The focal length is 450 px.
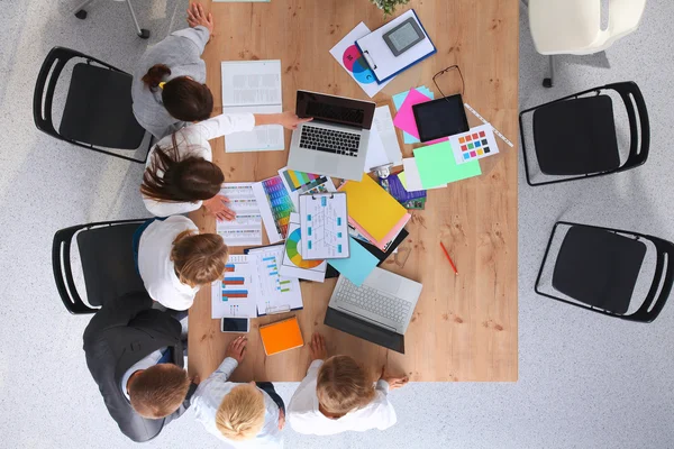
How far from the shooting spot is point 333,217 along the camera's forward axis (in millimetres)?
1737

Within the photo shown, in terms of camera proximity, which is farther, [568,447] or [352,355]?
[568,447]

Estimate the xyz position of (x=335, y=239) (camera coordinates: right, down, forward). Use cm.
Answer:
(-1, 6, 173)

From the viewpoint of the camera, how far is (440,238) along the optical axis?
1753mm

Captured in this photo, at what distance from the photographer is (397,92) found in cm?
176

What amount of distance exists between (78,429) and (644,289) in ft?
10.5

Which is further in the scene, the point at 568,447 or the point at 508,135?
the point at 568,447

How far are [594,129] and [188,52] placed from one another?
5.79 ft

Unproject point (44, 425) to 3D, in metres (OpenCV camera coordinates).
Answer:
(-1.62, 1.11, 2.47)

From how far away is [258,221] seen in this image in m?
1.77

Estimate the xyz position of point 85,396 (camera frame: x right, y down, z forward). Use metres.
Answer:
(-1.38, 0.95, 2.47)

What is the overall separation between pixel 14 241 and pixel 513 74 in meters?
2.66

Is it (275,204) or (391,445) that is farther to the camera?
(391,445)

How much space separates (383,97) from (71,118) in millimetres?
1352

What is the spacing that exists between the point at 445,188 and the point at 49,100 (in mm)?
1590

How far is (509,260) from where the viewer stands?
1742mm

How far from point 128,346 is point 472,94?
1660 mm

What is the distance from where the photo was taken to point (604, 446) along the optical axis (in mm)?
2445

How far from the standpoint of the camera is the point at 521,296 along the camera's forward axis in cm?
246

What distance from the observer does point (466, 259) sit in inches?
68.9

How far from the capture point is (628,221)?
96.6 inches
